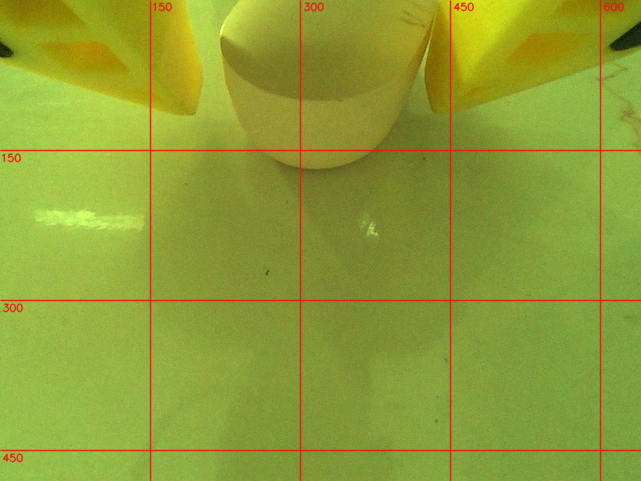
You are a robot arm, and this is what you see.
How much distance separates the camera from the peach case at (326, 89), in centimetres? 6.6 centimeters.
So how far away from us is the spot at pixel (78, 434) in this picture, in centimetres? 6.5 centimeters.
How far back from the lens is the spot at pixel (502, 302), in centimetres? 7.8 centimeters.
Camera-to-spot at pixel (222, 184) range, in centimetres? 9.1 centimeters.
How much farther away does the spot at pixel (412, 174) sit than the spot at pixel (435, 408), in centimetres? 2.5 centimeters.
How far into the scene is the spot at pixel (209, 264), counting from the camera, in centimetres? 8.1 centimeters.
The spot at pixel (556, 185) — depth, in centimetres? 9.3 centimeters.
